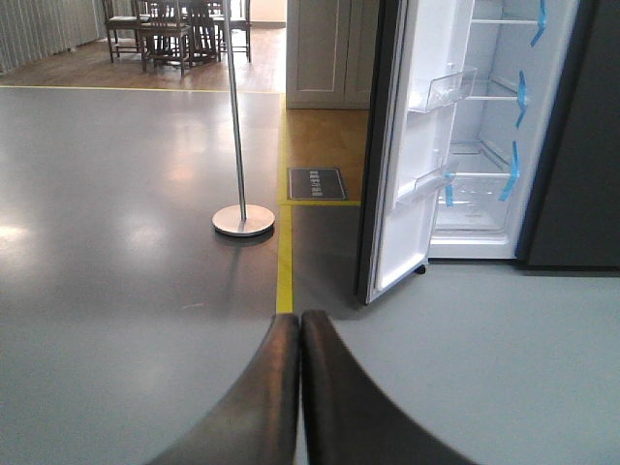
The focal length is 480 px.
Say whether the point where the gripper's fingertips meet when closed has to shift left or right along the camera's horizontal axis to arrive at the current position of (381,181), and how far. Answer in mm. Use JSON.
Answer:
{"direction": "right", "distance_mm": 232}

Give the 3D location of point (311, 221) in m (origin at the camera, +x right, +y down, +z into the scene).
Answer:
(0.059, 0.046, 2.161)

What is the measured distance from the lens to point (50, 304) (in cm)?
159.6

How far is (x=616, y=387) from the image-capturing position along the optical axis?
50.92 inches

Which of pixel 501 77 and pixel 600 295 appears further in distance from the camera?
pixel 501 77

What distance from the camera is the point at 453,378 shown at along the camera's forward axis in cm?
131.2

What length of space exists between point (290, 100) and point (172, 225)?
2246 millimetres

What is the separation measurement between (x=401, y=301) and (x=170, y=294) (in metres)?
0.79

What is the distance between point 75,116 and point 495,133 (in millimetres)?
3073

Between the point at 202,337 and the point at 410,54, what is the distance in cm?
99.1

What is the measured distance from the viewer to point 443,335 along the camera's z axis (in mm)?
1467

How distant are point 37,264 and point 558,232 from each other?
6.274 feet

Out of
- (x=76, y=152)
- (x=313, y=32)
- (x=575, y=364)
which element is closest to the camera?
(x=575, y=364)

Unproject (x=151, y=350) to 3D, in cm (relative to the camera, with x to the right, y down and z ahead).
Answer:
(-42.7, 40.5, 140.2)

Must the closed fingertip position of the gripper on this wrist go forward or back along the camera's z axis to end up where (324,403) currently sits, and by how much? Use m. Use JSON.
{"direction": "back", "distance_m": 0.043}

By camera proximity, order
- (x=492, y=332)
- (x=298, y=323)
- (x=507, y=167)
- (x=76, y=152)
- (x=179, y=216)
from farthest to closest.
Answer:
(x=76, y=152), (x=179, y=216), (x=507, y=167), (x=492, y=332), (x=298, y=323)

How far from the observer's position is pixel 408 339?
1.45 meters

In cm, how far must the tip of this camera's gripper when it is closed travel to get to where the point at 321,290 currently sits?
157.7

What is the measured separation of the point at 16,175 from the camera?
260.1cm

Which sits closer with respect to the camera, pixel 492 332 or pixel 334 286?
pixel 492 332

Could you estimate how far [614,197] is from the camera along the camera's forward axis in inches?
64.99

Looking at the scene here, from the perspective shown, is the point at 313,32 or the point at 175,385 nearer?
the point at 175,385

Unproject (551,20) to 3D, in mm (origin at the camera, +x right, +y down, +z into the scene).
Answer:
(813, -611, 1547)

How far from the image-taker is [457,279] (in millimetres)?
1747

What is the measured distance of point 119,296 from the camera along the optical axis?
5.355ft

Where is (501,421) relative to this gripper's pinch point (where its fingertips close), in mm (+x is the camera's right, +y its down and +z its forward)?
(500, 490, 1068)

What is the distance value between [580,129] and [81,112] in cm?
345.8
